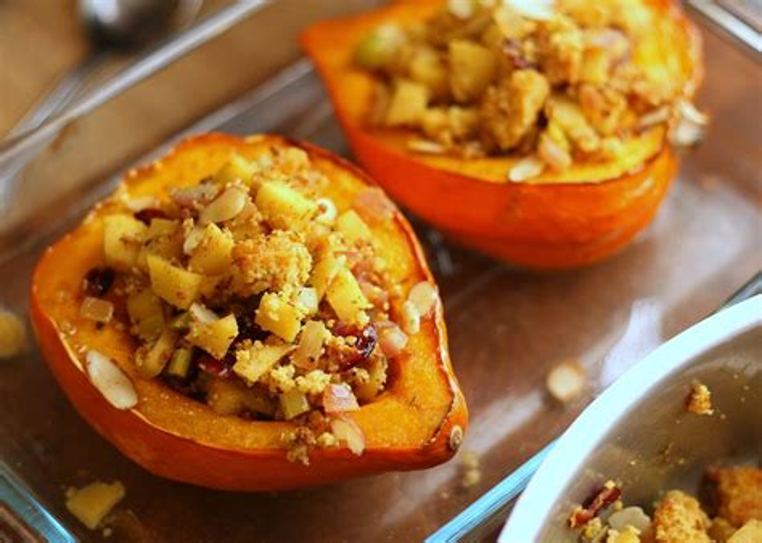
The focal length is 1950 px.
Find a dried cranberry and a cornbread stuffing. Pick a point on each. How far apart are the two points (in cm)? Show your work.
Dried cranberry: at (594, 505), depth ≈ 52.5 cm
Cornbread stuffing: at (258, 298), depth ≈ 54.1 cm
Difference in the image plane ≈ 10.7 cm
Depth difference = 54.1 − 52.5 = 1.6 cm
Distance = √(difference in the image plane² + depth difference²) = √(10.7² + 1.6²) = 10.8 cm
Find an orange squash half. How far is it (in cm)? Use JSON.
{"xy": [233, 439], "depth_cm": 53.4}
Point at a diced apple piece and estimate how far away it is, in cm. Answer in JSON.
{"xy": [285, 206], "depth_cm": 55.1}
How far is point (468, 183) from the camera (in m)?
0.59
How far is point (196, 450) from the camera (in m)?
0.54
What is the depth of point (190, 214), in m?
0.56
